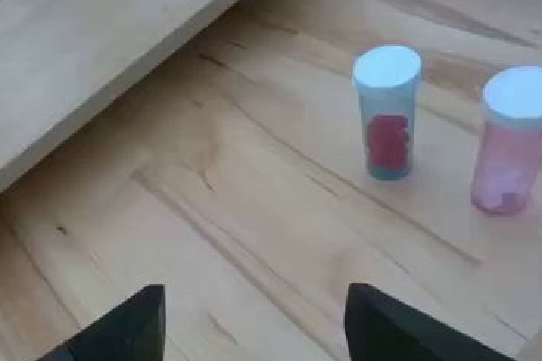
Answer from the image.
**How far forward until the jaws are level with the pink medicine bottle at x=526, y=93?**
8.0 centimetres more.

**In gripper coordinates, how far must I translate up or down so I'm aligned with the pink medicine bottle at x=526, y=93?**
It's 3.9 centimetres up in the gripper's frame.

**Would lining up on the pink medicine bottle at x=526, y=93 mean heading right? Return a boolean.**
true

